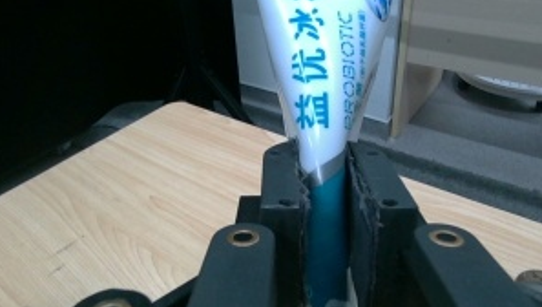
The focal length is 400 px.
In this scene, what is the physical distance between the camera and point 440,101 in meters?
1.735

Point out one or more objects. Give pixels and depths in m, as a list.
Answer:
- white-and-teal toothpaste tube [329, 59]: 0.093 m

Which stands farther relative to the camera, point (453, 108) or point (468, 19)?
point (453, 108)

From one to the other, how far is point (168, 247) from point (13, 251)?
162mm

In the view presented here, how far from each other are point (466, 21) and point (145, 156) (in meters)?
1.087

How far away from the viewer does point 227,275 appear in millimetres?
61

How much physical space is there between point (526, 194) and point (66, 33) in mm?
1541

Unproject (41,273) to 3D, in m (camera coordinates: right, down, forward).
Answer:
(-0.218, 0.114, 0.385)

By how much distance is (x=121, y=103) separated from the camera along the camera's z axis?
4.928 feet

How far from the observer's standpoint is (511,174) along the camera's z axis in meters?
1.302

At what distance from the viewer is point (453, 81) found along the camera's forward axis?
1884 mm

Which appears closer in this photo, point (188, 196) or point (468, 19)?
point (188, 196)

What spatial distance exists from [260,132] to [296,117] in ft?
1.522

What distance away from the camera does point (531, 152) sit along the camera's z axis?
1388 millimetres

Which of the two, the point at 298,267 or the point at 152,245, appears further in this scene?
the point at 152,245

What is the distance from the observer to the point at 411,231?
0.074 meters

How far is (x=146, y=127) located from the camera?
1.962 feet

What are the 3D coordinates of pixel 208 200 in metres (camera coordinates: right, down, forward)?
(-0.069, 0.052, 0.449)
